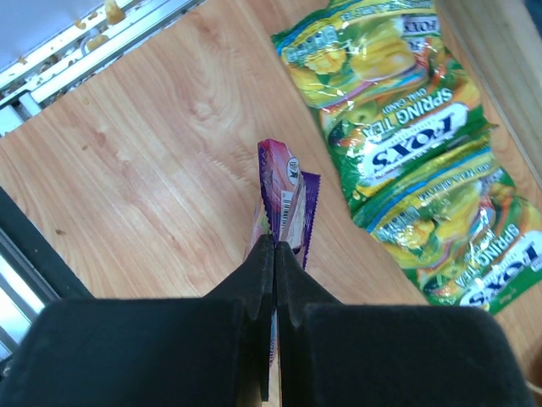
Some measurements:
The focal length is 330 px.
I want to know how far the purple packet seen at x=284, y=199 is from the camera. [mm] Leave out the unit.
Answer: 136
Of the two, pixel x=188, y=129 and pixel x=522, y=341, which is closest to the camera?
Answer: pixel x=188, y=129
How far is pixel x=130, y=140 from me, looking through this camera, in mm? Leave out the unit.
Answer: 265
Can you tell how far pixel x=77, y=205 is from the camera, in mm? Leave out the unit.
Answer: 269
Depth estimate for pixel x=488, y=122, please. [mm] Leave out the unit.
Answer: 271
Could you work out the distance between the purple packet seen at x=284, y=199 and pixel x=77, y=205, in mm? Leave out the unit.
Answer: 213
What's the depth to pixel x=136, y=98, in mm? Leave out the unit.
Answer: 261
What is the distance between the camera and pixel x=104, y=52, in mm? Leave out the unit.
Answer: 273
